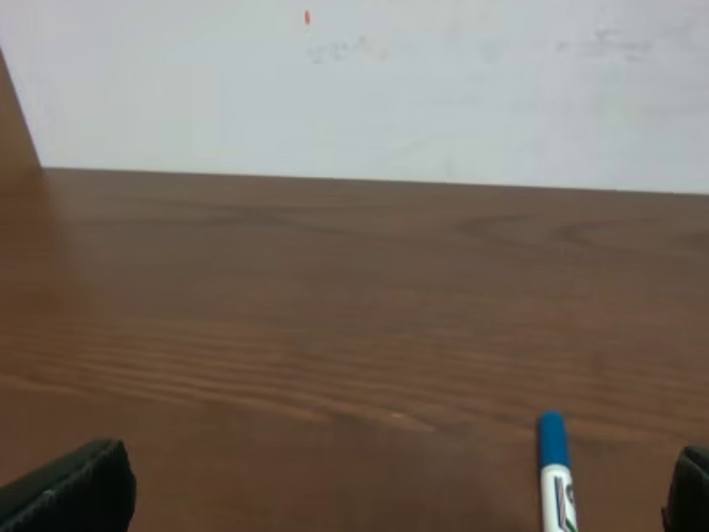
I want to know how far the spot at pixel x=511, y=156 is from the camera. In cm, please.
58.9 centimetres
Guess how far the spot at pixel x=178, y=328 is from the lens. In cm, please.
42.4 centimetres
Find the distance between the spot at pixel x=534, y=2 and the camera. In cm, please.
51.3 centimetres
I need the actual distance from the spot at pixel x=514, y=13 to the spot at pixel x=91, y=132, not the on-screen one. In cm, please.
50.6 centimetres
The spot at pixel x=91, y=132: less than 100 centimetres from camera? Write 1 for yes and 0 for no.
1
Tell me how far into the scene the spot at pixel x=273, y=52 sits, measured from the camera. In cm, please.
60.2 centimetres
